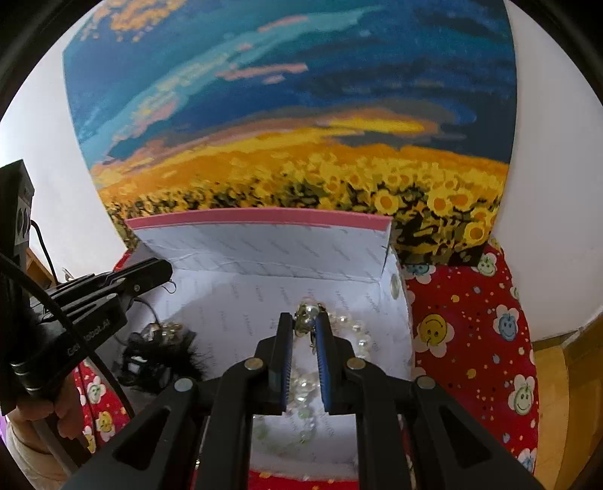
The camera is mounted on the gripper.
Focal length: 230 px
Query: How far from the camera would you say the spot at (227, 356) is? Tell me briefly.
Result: Somewhere near 17.8 cm.
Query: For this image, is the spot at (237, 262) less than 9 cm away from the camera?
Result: No.
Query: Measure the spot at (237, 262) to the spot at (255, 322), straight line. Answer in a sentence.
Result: I'd say 6.7 cm.
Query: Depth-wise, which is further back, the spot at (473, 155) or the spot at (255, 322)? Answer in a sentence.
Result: The spot at (255, 322) is further away.
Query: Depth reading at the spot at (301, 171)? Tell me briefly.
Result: Somewhere near 17.4 cm.
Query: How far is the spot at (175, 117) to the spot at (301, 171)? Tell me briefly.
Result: Close to 12.7 cm.
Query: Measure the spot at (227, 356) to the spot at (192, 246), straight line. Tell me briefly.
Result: roughly 11.8 cm
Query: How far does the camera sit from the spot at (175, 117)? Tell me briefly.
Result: Roughly 15.2 cm from the viewpoint.
